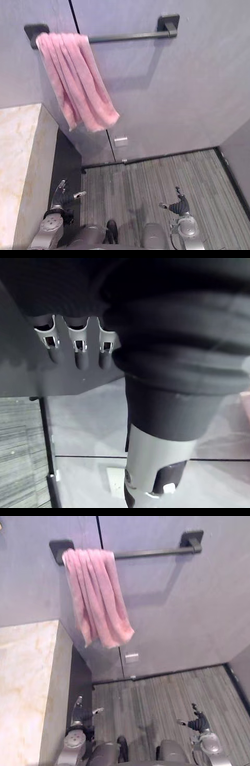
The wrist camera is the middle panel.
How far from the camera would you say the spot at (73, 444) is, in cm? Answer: 61.9
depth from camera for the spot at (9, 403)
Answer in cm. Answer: 57.5
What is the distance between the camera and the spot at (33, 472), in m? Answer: 0.583
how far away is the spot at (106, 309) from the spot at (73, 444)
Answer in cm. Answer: 65.6
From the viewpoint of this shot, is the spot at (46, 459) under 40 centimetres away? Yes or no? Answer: no
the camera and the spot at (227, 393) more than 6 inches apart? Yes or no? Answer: no
